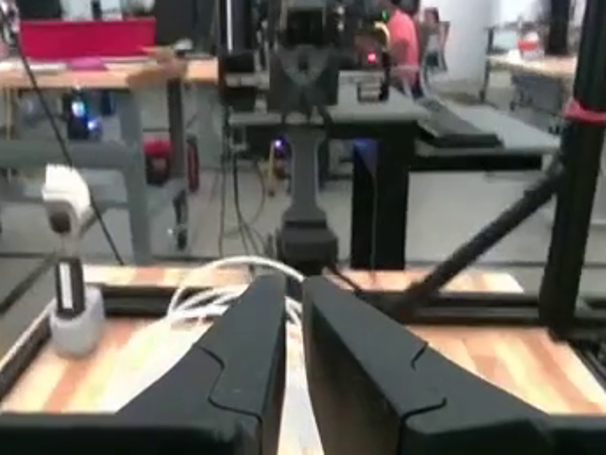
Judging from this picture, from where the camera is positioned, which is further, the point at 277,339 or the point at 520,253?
the point at 520,253

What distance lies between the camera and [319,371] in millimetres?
94

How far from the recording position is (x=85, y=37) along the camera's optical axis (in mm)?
2458

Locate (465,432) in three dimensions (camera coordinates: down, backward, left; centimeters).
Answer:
(1.8, -5.1, -1.4)

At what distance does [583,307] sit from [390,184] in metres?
0.625

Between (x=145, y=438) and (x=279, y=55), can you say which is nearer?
(x=145, y=438)

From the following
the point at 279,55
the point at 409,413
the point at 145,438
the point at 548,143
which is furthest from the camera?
the point at 548,143

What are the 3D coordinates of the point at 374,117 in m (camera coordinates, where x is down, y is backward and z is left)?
(-0.258, -1.345, -0.162)

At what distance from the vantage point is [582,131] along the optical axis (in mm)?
754

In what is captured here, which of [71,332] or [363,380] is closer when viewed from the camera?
[363,380]

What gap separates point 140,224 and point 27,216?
162.9 centimetres

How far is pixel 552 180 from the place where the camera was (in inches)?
31.49

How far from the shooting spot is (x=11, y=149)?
8.326 feet

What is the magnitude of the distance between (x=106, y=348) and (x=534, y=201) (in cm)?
64.5

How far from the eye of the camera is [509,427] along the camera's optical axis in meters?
0.045

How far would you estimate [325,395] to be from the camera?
3.63 inches

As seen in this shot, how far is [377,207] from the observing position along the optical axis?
145.2cm

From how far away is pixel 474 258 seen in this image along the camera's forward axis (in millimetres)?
839

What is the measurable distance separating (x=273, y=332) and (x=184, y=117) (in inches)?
121.32

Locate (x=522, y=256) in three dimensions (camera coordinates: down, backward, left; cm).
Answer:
(13.9, -291.8, -106.3)

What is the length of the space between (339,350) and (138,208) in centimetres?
257.1

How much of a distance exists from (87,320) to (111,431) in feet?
2.685

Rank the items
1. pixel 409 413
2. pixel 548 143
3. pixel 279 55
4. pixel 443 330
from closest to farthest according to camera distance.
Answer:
pixel 409 413 → pixel 279 55 → pixel 443 330 → pixel 548 143
